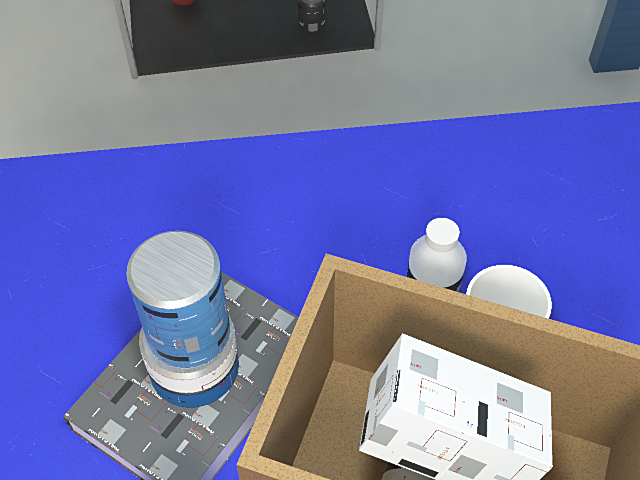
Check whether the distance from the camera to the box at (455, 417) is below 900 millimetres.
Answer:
yes
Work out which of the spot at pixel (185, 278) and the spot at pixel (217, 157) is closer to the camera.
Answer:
The spot at pixel (185, 278) sits closer.
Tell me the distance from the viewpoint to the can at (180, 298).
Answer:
Around 720 millimetres.
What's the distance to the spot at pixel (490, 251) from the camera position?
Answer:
It's 1001 millimetres away.
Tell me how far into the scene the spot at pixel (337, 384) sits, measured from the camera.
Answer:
The depth is 909 millimetres.
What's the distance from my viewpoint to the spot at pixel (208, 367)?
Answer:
The depth is 809 millimetres.
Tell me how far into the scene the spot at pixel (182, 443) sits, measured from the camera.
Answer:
843 millimetres from the camera.
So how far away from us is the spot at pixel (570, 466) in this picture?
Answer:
It's roughly 861 millimetres from the lens.
